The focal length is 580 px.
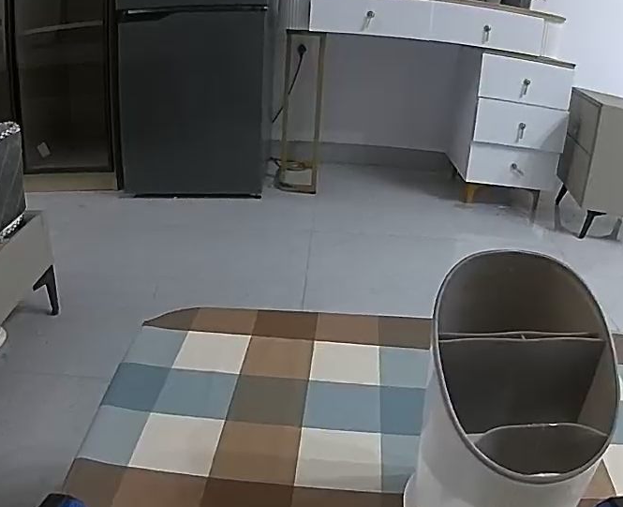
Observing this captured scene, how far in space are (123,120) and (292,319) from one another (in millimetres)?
1455

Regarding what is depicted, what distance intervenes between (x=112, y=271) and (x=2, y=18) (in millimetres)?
1129

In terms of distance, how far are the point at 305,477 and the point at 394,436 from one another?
8.5 cm

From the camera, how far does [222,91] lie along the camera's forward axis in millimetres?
1792

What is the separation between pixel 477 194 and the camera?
2142mm

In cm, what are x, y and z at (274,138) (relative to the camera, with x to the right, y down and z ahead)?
(-15.1, -46.7, 230.4)

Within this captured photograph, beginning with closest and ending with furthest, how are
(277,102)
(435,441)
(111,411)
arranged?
(435,441) → (111,411) → (277,102)

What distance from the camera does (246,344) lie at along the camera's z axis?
54.9cm

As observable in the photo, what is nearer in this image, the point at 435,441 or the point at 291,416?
the point at 435,441

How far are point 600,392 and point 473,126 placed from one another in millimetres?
1712

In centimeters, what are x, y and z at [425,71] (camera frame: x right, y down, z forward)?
(45.7, -75.8, 227.3)

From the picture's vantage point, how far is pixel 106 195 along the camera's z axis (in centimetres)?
195.9

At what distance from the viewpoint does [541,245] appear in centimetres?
175.5

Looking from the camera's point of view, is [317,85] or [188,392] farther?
[317,85]

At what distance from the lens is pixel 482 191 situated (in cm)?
216.7

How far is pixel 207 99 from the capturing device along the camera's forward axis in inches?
70.99

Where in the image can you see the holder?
[513, 425]

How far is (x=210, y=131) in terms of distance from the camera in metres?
1.85
